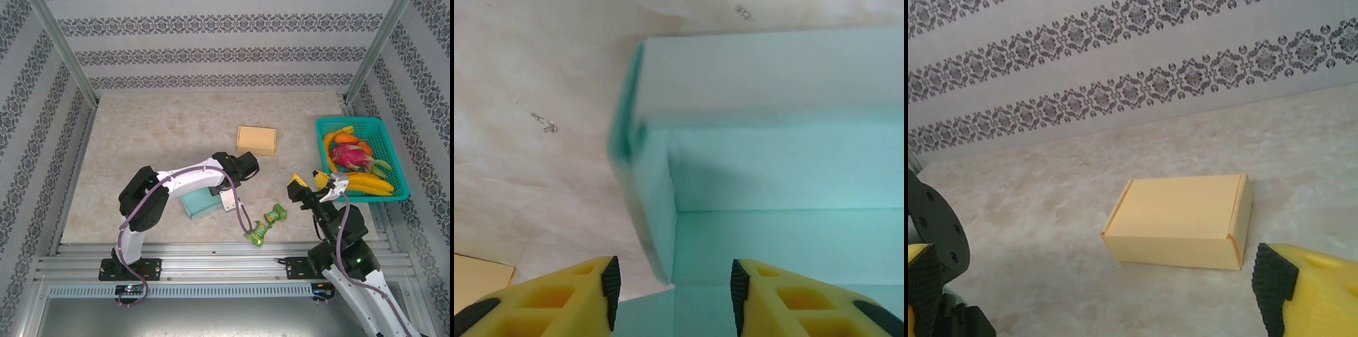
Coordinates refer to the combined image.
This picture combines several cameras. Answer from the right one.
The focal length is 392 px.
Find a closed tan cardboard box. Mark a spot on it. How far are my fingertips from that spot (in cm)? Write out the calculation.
Where the fingertips would meet: at (1098, 263), depth ≈ 9.3 cm
Closed tan cardboard box: at (1180, 221), depth ≈ 41.9 cm
Forward = object depth - fingertip depth = 41.9 - 9.3 = 32.6 cm
Right of the fingertips ≈ 9.0 cm
Down from the fingertips ≈ 7.8 cm
Total distance = √(forward² + right² + down²) = √(32.6² + 9.0² + 7.8²) = 34.7 cm
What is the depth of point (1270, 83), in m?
0.643
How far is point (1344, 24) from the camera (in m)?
0.569
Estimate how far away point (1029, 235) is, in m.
0.571
